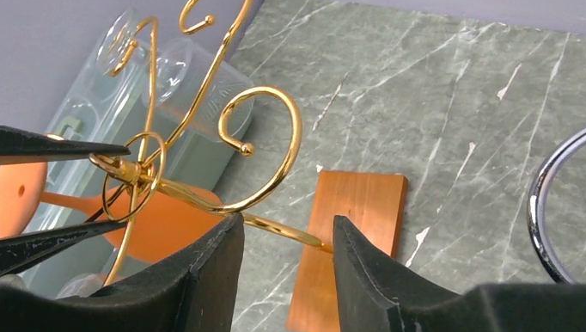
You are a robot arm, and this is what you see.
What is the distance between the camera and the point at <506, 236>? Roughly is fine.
0.38 metres
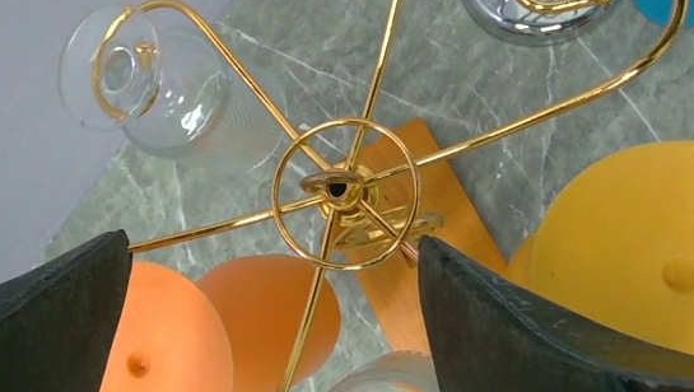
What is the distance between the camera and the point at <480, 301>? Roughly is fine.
0.10 metres
